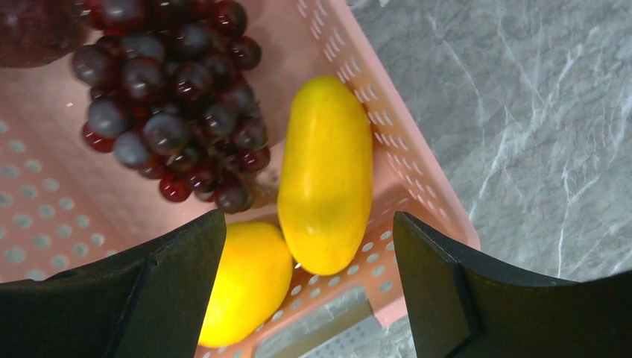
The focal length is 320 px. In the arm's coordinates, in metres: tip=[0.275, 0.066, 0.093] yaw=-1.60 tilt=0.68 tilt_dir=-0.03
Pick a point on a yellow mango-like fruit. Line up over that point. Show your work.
Yellow mango-like fruit: pixel (326, 189)
Going straight down, the gripper lands at: (311, 203)
Offset right in the picture ≈ 0.008 m
Offset up in the picture ≈ 0.007 m
Picture right, in the arm's axes = (cos(yaw), sin(yaw)) = (cos(-1.60), sin(-1.60)) = (-0.029, -1.000)
Picture up, in the arm's axes = (-sin(yaw), cos(yaw)) = (1.000, -0.029)
Move = offset right * picture right + offset up * picture up = 0.008 * (-0.029, -1.000) + 0.007 * (1.000, -0.029) = (0.007, -0.008) m
Target = tip + move = (0.275, 0.066) + (0.007, -0.008) = (0.282, 0.058) m
Length of the move = sqrt(0.007^2 + (-0.008)^2) = 0.011 m
Lined up before the move (within 0.02 m)? 0.011 < 0.02, so yes
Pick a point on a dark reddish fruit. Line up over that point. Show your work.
Dark reddish fruit: pixel (247, 52)
Going straight down, the gripper lands at: (311, 203)
Offset right in the picture ≈ -0.039 m
Offset up in the picture ≈ 0.083 m
Picture right, in the arm's axes = (cos(yaw), sin(yaw)) = (cos(-1.60), sin(-1.60)) = (-0.029, -1.000)
Picture up, in the arm's axes = (-sin(yaw), cos(yaw)) = (1.000, -0.029)
Move = offset right * picture right + offset up * picture up = -0.039 * (-0.029, -1.000) + 0.083 * (1.000, -0.029) = (0.084, 0.037) m
Target = tip + move = (0.275, 0.066) + (0.084, 0.037) = (0.359, 0.103) m
Length of the move = sqrt(0.084^2 + 0.037^2) = 0.092 m
Lined up before the move (within 0.02 m)? 0.092 >= 0.02, so no
